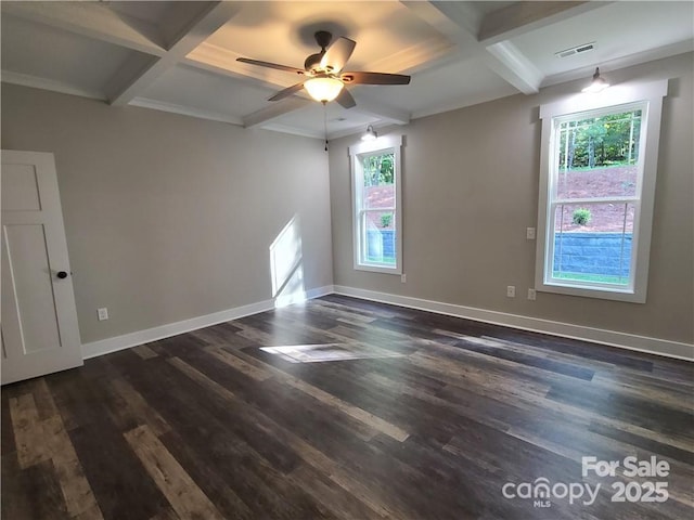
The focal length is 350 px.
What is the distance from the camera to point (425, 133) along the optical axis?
15.0 ft

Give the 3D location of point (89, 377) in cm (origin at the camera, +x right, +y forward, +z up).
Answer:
(-226, 306, -103)

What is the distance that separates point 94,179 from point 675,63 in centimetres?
537

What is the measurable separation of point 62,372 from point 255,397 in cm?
199

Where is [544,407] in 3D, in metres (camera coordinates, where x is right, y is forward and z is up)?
(1.36, 2.40, -1.02)

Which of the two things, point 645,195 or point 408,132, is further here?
point 408,132

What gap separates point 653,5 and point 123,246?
4.86 meters

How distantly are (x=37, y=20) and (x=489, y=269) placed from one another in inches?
174

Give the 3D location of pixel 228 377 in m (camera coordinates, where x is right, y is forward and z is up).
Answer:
(-1.01, 2.98, -1.01)

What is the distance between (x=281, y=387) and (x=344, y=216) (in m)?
3.46

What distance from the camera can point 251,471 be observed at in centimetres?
187

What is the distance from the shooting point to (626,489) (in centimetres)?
171

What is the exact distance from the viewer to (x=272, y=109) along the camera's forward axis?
13.4 feet

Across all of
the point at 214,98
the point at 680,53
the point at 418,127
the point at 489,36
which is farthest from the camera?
the point at 418,127

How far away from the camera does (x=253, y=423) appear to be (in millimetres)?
2322

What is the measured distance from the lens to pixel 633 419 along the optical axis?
2.25 metres

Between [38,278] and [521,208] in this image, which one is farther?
[521,208]

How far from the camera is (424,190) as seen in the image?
4.70 m

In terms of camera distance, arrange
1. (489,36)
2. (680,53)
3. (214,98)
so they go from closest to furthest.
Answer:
(489,36), (680,53), (214,98)

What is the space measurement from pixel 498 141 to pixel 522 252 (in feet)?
4.26

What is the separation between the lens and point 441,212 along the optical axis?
15.0 ft

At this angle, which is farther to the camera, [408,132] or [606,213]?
[408,132]

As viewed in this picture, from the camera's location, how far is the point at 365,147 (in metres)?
5.23
